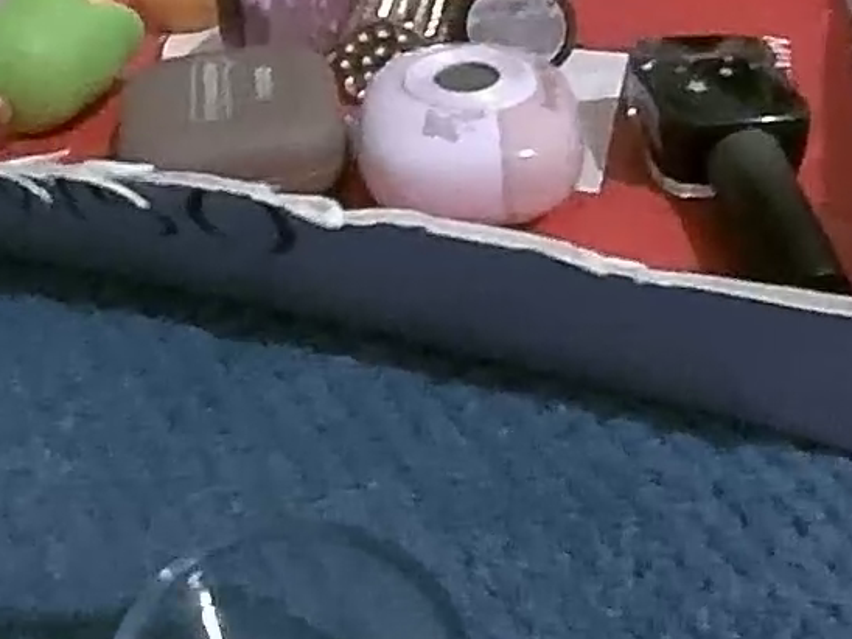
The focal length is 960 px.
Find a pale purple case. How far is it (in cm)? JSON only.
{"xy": [473, 131], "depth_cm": 17.1}
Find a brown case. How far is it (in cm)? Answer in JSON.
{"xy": [233, 122], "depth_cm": 18.7}
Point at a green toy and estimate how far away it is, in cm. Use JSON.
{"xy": [39, 47], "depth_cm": 20.6}
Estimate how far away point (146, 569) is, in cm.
14.7
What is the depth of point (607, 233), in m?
0.182
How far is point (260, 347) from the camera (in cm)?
17.5
